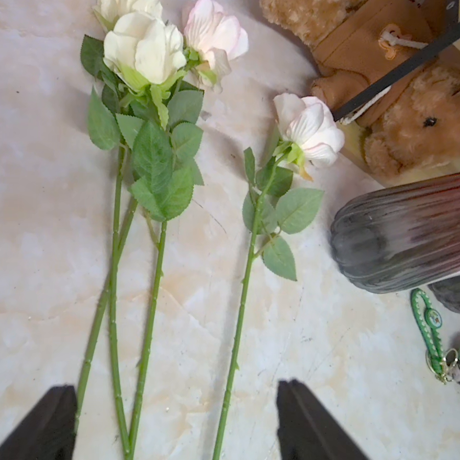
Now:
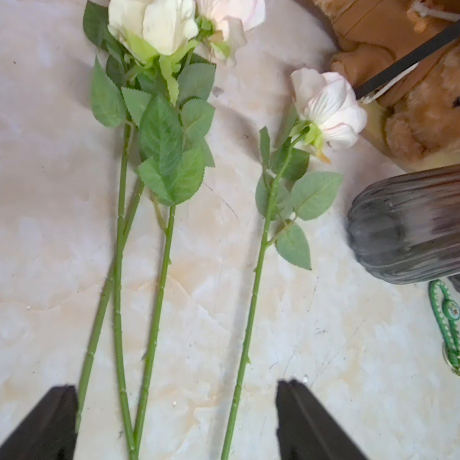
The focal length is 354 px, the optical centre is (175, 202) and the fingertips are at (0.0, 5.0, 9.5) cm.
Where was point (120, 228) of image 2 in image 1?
[115, 243]
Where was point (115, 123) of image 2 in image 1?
[110, 146]
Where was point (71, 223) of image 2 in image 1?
[69, 239]
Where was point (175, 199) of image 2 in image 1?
[166, 215]
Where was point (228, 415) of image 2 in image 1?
[219, 420]
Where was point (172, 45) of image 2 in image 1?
[162, 75]
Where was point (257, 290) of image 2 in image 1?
[245, 300]
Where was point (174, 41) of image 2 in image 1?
[164, 71]
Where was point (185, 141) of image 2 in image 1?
[175, 161]
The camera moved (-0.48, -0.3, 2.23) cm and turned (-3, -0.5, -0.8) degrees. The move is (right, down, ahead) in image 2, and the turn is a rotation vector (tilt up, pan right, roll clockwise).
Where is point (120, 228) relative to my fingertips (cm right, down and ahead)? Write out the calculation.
Same point in image 1: (115, 243)
Lens distortion: small
Corrected for the turn = (115, 243) rotated by (3, 0.5, 0.8) degrees = (118, 223)
Parallax in y = 223 - 228 = -5 px, too small to triangulate
Estimated depth: about 28.3 cm
Right of the camera = (x - centre x) * depth / focal length = (120 - 175) * 28.3 / 354 = -4.4 cm
Down from the camera = (y - centre y) * depth / focal length = (228 - 202) * 28.3 / 354 = 2.1 cm
Offset = (right, down, depth) - fingertips = (-4.4, 2.1, 28.3) - (0.0, 5.0, 9.5) = (-4.4, -2.9, 18.8) cm
Between the fingers? no
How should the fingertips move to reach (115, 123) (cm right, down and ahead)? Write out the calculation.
Same point in image 1: (110, 146)
Lens distortion: small
Corrected for the turn = (110, 146) rotated by (3, 0.5, 0.8) degrees = (113, 126)
Parallax in y = 126 - 123 = 3 px, too small to triangulate
Estimated depth: about 27.0 cm
Right of the camera: about -4.6 cm
Down from the camera: about -5.7 cm
Offset = (right, down, depth) - fingertips = (-4.6, -5.7, 27.0) - (0.0, 5.0, 9.5) = (-4.6, -10.7, 17.5) cm
Between the fingers? no
